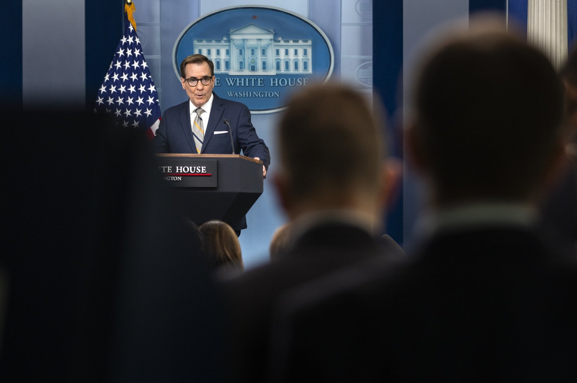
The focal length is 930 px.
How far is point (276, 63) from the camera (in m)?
5.11
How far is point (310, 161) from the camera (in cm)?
192.7
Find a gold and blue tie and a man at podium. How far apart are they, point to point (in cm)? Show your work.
Gold and blue tie: at (198, 130), depth ≈ 428.1 cm
Man at podium: at (207, 122), depth ≈ 426.3 cm
Difference in the image plane ≈ 5.7 cm
Depth difference = 428.1 − 426.3 = 1.8 cm
Distance = √(difference in the image plane² + depth difference²) = √(5.7² + 1.8²) = 6.0 cm
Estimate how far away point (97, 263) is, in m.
1.65
